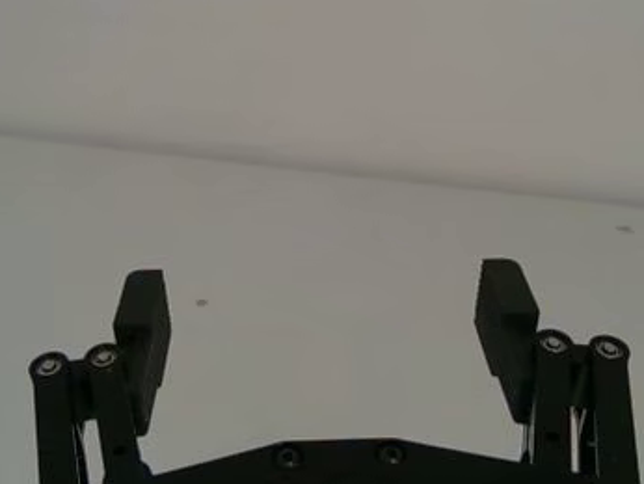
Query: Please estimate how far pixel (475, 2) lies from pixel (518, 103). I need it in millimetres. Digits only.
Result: 75
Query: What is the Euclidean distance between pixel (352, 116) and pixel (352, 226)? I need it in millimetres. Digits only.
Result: 81
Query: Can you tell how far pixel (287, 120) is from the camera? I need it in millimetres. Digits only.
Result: 518
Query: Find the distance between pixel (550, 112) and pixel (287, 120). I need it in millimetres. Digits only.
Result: 179
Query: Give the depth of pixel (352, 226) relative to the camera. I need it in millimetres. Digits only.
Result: 482
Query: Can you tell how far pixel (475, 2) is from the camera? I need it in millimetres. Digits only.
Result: 450
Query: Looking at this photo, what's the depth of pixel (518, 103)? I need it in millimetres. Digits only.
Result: 485
